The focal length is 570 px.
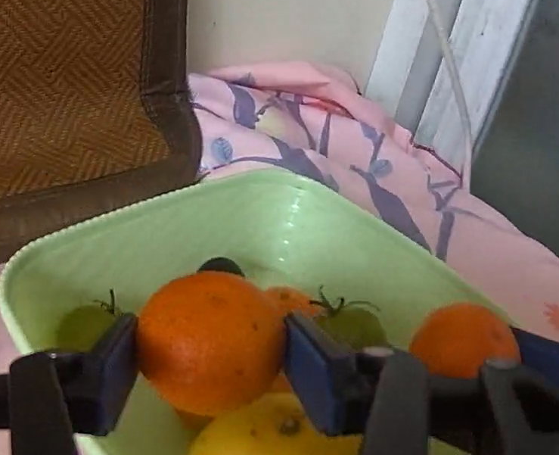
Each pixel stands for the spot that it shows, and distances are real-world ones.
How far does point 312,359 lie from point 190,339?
0.029 meters

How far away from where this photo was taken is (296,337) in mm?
137

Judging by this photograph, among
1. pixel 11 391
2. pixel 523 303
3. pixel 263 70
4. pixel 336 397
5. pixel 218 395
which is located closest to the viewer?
pixel 11 391

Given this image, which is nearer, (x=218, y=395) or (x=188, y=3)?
(x=218, y=395)

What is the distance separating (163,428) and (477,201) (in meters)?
0.306

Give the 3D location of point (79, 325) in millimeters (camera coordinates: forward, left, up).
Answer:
(210, 78, -39)

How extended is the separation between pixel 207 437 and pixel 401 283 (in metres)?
0.133

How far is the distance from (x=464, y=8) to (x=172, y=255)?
371mm

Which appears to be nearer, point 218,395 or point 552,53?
point 218,395

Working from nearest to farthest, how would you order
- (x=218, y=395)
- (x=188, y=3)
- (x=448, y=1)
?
(x=218, y=395) → (x=188, y=3) → (x=448, y=1)

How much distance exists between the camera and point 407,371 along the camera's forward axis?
0.325ft

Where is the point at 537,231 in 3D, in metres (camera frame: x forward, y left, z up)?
(0.494, -0.245, -0.006)

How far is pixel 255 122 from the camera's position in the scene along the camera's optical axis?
40.6 cm

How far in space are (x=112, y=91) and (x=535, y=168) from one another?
1.210 ft

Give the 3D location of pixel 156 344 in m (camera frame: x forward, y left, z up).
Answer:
(0.131, 0.029, -0.028)

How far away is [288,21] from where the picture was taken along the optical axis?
446mm

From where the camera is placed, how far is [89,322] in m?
0.212

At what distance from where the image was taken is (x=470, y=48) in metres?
0.472

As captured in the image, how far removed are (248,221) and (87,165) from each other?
114 millimetres

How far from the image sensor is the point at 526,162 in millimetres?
485

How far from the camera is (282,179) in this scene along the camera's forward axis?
28.7 centimetres

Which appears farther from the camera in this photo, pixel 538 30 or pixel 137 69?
pixel 538 30

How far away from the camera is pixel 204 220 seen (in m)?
0.265
